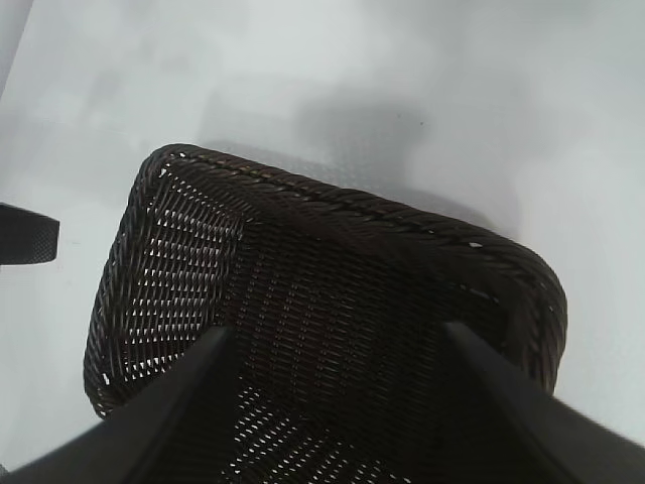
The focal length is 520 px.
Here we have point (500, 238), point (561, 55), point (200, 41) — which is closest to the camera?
point (500, 238)

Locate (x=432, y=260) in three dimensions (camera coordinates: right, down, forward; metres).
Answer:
(0.060, 0.017, 0.290)

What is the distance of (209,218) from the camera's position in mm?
394

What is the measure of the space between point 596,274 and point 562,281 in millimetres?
17

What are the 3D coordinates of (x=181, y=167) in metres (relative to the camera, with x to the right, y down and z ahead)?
(-0.094, -0.041, 0.340)

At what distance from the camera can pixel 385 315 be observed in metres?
0.343

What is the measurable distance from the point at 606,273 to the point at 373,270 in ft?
0.454

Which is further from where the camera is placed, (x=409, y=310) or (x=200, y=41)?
(x=200, y=41)

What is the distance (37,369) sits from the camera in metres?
0.504

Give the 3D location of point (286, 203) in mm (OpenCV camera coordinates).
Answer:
(-23, -16, 306)

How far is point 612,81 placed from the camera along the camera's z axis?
0.310 m

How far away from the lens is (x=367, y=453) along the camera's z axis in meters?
0.328

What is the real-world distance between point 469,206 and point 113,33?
0.422 m

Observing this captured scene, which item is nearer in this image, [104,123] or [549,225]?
[549,225]

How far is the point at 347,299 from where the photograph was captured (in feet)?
1.174

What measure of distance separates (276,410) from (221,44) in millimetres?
317

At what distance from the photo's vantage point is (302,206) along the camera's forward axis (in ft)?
0.964

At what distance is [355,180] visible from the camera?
1.232 ft

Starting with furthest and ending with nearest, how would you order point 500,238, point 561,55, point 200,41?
point 200,41, point 561,55, point 500,238

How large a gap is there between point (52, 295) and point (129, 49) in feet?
0.839

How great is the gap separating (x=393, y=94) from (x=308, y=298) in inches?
6.33

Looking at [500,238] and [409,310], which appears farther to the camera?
[409,310]

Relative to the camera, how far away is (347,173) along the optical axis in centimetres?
38.0
